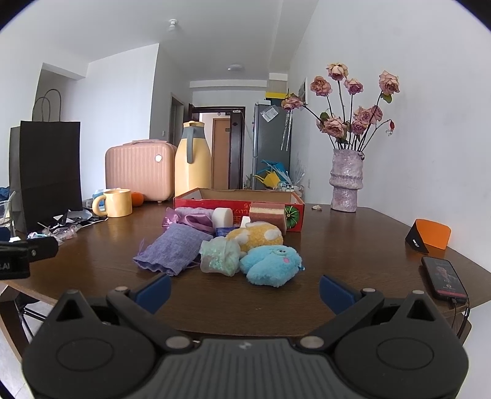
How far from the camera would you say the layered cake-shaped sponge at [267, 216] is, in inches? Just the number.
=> 18.2
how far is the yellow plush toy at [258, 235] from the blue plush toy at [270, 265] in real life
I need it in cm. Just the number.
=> 8.4
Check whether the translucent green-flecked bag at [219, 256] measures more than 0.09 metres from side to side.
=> No
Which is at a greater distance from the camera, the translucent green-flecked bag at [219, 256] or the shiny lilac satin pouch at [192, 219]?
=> shiny lilac satin pouch
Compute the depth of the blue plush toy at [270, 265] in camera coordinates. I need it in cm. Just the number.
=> 31.4
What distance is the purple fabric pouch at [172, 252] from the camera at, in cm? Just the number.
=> 35.7
